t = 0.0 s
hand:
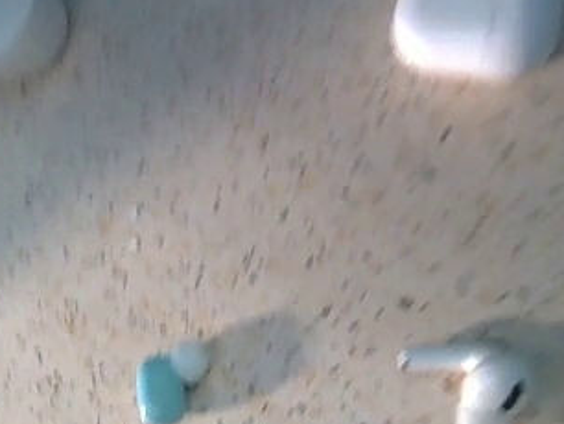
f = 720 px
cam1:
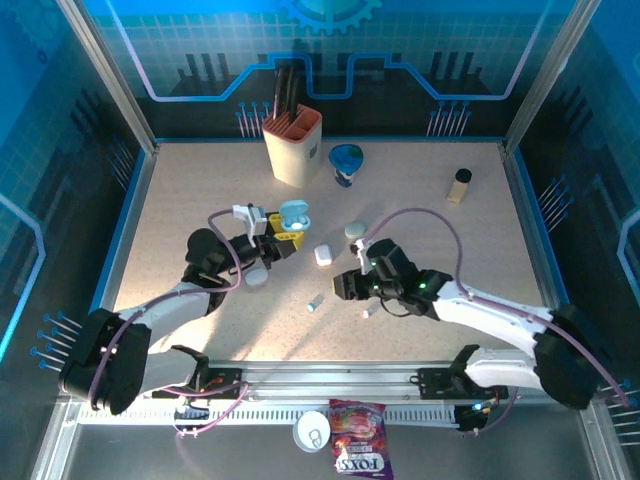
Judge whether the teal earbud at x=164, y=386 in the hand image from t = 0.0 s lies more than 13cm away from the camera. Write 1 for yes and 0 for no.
1
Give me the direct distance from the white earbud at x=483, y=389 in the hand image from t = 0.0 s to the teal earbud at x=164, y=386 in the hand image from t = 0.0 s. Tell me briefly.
About 9.0cm apart.
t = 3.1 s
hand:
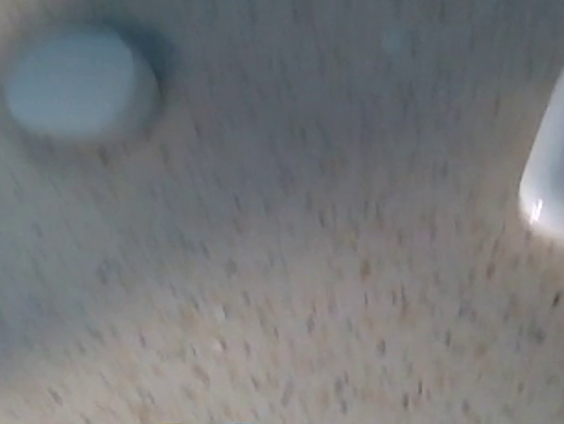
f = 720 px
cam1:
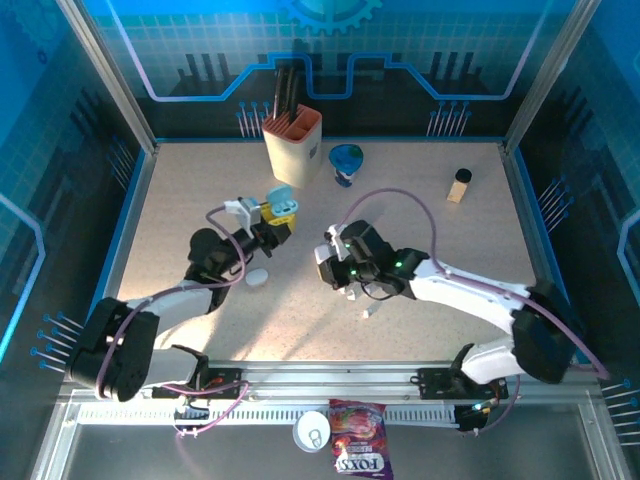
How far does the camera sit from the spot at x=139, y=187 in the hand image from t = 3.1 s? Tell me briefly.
It's roughly 27.2cm from the lens.
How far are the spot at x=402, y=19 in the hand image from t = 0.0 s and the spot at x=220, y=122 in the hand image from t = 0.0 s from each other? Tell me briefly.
That's roughly 7.1cm.
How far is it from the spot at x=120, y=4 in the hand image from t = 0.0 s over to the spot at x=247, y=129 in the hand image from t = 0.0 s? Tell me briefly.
Somewhere around 8.2cm.
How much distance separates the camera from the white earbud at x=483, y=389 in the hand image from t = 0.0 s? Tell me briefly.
Approximately 17.3cm.
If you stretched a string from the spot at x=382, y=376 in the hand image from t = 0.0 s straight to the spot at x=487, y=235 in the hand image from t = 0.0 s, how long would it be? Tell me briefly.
It's about 4.7cm.
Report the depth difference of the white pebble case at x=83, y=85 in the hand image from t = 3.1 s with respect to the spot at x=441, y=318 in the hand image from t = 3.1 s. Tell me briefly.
It's 3.9cm deeper.
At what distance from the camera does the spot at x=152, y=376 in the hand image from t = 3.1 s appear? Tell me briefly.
Approximately 25.0cm.
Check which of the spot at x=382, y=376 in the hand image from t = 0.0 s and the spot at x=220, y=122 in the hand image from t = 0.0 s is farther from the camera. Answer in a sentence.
The more distant is the spot at x=220, y=122 in the hand image from t = 0.0 s.
